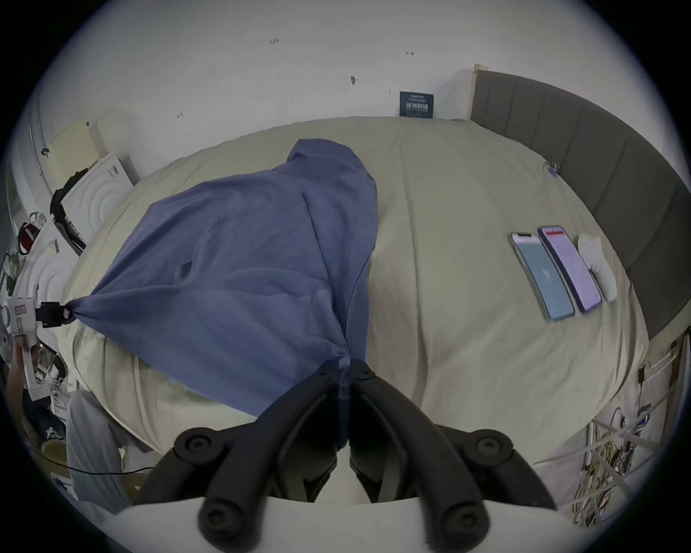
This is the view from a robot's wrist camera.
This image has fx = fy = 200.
sensor-to-surface at column 452, row 160 distance: 0.365 m
sensor-to-surface at column 396, row 248 distance: 0.234 m
sensor-to-surface at column 282, row 292 distance: 0.192 m
